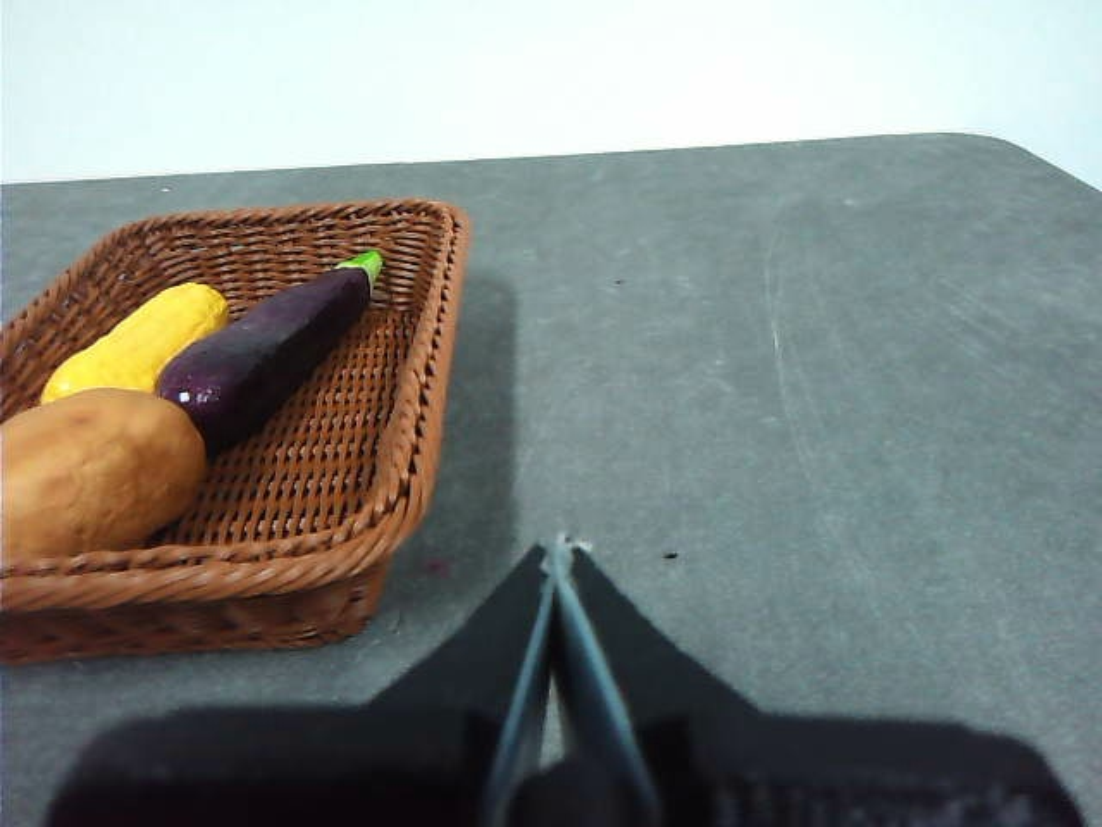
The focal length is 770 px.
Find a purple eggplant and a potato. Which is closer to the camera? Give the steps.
Purple eggplant: at (231, 378), depth ≈ 31.5 cm
Potato: at (105, 464), depth ≈ 25.3 cm
Depths: 25.3 < 31.5
Closer: potato
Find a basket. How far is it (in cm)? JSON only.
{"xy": [272, 564], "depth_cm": 20.9}
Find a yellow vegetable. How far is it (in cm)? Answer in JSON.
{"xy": [190, 310], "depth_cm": 37.0}
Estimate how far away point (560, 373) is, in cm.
40.7
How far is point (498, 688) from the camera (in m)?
0.083
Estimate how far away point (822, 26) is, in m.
0.647
